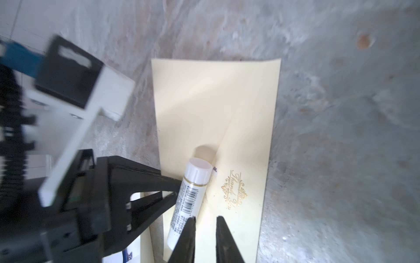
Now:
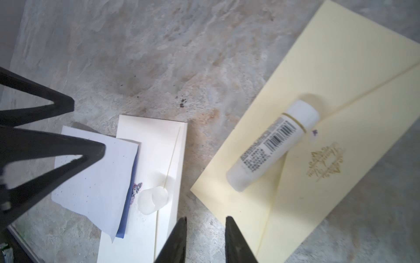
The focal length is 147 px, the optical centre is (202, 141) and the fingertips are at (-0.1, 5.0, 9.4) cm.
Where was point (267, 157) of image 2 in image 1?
[188, 219]
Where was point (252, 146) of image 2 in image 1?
[174, 213]
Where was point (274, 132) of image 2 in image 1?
[184, 198]
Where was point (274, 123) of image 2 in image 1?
[181, 187]
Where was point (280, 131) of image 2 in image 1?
[187, 196]
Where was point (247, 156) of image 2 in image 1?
[175, 224]
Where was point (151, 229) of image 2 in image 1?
out of view
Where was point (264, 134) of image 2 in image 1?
[178, 200]
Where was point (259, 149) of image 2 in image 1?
[180, 216]
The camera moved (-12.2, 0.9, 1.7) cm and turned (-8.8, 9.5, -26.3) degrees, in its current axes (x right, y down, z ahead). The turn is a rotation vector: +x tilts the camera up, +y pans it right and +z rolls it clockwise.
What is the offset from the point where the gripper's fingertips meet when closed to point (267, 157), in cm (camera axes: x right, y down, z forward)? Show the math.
In image 1: (188, 219)
Lens distortion: small
Without the rotation = (188, 219) rotated by (8.8, -9.5, 26.3) degrees = (137, 176)
Parallax in x = 137 - 267 = -130 px
Pixels from centre = 137 - 202 = -65 px
Depth = (focal length * move right - pixels from centre * move ahead) / parallax = (147 * (-12.2) - (-65) * 1.7) / (-130) = (-1793.4 - (-110.5)) / (-130) = -1682.9 / (-130) = 12.9 cm
Right of the camera = (x - centre x) * depth / focal length = (267 - 202) * 12.9 / 147 = 5.7 cm
Down from the camera = (y - centre y) * depth / focal length = (157 - 141) * 12.9 / 147 = 1.4 cm
Offset = (right, down, depth) - fingertips = (5.7, 1.4, 12.9) - (-0.1, 5.0, 9.4) = (5.8, -3.6, 3.5) cm
Is that point where the fingertips would close? no
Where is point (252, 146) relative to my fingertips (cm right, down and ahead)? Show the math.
In image 1: (174, 213)
Lens distortion: small
Without the rotation = (174, 213) rotated by (8.8, -9.5, 26.3) degrees = (126, 166)
Parallax in x = 126 - 252 = -126 px
Pixels from centre = 126 - 202 = -76 px
Depth = (focal length * move right - pixels from centre * move ahead) / parallax = (147 * (-12.2) - (-76) * 1.7) / (-126) = (-1793.4 - (-129.2)) / (-126) = -1664.2 / (-126) = 13.2 cm
Right of the camera = (x - centre x) * depth / focal length = (252 - 202) * 13.2 / 147 = 4.5 cm
Down from the camera = (y - centre y) * depth / focal length = (146 - 141) * 13.2 / 147 = 0.4 cm
Offset = (right, down, depth) - fingertips = (4.5, 0.4, 13.2) - (-0.1, 5.0, 9.4) = (4.6, -4.6, 3.8) cm
Is that point where the fingertips would close? no
